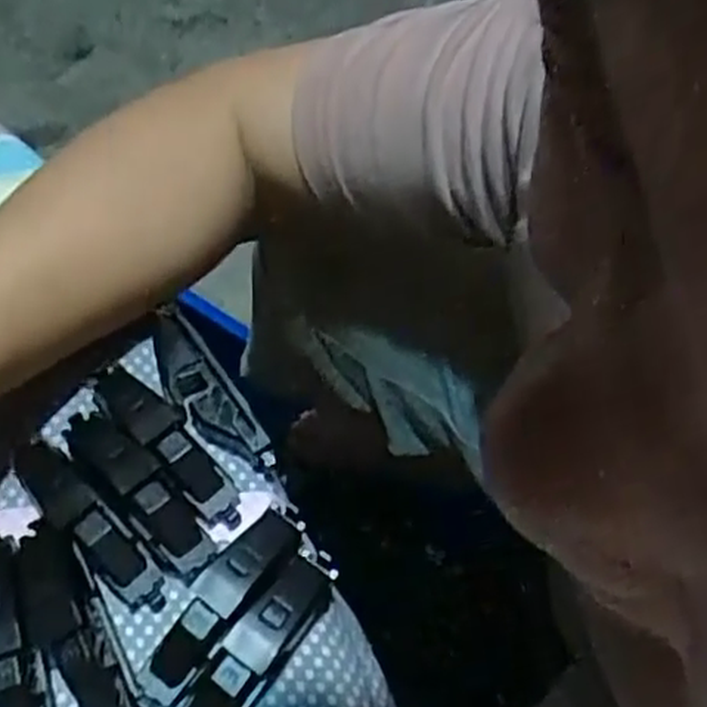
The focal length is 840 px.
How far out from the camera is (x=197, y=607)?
27.8cm

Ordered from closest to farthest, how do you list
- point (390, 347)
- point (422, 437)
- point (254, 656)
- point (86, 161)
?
point (254, 656) < point (86, 161) < point (390, 347) < point (422, 437)

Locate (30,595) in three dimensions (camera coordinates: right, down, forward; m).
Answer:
(-0.111, 0.083, 0.288)

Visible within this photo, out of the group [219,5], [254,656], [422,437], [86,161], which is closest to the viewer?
[254,656]

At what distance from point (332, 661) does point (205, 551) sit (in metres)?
0.058

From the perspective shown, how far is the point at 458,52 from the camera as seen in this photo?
0.967 feet

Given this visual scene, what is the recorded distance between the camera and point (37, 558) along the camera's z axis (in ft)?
0.951

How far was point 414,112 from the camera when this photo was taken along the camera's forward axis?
1.028 ft

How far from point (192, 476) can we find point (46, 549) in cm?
5.5

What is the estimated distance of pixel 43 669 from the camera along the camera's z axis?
28.2cm

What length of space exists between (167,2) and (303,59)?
1414mm

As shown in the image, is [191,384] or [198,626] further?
[191,384]

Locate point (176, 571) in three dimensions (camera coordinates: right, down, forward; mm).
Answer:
(-62, 77, 296)

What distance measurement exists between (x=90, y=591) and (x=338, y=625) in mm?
88

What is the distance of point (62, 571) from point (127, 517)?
0.094 ft

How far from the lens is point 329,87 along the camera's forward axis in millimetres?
326

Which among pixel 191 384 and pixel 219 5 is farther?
pixel 219 5

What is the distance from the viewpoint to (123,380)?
326 mm

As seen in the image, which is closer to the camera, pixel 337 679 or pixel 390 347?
pixel 337 679

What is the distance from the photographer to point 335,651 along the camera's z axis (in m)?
0.294

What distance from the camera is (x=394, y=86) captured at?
313 mm

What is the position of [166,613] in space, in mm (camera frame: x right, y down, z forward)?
(-66, 92, 296)

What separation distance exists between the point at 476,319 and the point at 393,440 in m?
0.111
